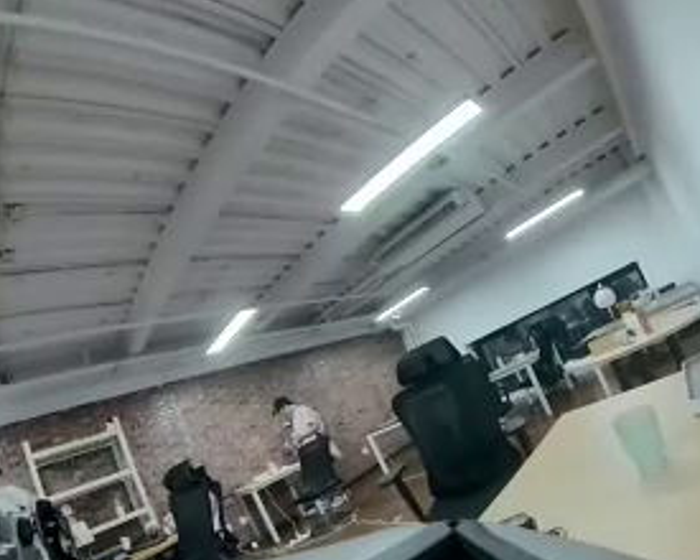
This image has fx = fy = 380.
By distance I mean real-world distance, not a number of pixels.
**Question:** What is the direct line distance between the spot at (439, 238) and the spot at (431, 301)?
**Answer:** 1.27 m

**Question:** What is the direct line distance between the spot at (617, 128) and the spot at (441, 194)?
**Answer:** 2.17 m

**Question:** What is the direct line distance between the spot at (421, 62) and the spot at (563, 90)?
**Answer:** 1.66 m

